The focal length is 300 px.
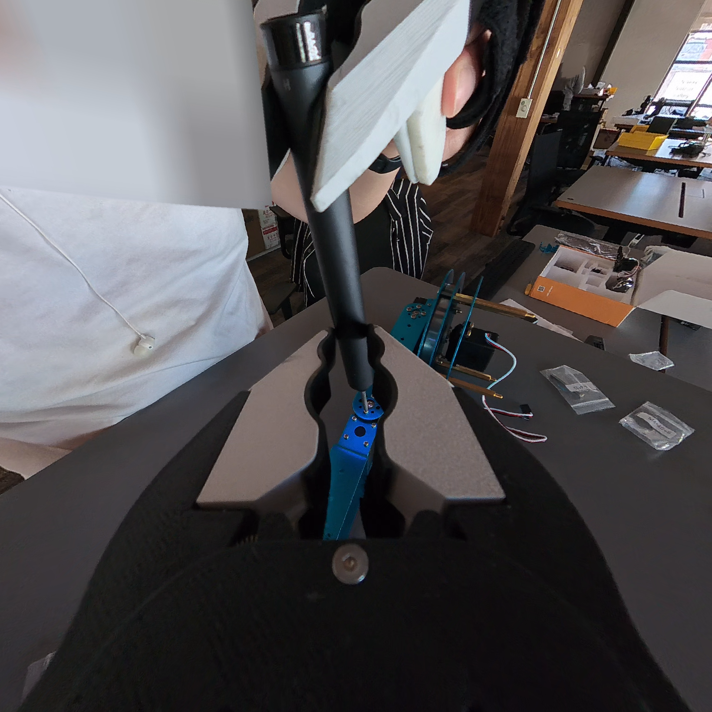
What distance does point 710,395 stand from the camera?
323 mm

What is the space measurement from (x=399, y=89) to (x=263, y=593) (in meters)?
0.11

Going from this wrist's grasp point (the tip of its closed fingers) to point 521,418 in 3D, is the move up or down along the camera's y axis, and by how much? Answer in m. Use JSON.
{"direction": "down", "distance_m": 0.076}

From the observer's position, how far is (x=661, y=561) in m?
0.21

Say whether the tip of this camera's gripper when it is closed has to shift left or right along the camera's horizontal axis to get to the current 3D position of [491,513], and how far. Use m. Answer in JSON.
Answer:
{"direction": "right", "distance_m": 0.029}

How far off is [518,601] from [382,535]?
19.4 centimetres

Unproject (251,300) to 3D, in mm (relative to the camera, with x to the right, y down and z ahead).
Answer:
(-135, -73, 389)

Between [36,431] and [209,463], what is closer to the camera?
[209,463]

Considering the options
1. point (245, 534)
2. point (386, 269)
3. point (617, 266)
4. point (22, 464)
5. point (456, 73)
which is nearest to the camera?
point (245, 534)

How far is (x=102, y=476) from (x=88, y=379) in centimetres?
8.3

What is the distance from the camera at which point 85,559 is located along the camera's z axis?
20.5cm

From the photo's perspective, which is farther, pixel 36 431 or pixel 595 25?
pixel 595 25

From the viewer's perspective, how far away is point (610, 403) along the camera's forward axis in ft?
1.01

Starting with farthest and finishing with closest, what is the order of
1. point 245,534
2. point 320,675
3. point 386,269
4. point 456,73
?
point 386,269, point 456,73, point 245,534, point 320,675

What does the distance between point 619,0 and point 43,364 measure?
8485 mm

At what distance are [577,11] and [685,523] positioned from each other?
11.712 ft

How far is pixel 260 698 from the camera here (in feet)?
0.12

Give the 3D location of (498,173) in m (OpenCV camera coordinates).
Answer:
(1.368, -1.754, 2.874)

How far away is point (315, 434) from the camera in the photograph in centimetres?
7.9

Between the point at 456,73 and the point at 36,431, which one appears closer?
the point at 456,73

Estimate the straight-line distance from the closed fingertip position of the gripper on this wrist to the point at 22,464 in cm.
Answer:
37.5

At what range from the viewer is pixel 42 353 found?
0.767 ft

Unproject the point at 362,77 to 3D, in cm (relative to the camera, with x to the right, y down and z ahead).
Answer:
(0.1, -6.8, 7.3)

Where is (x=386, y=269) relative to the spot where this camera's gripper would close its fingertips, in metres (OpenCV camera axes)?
(0.053, -0.136, 0.359)

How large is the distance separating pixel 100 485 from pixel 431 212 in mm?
4134

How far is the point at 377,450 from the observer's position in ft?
0.25

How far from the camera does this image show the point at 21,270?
0.695 feet
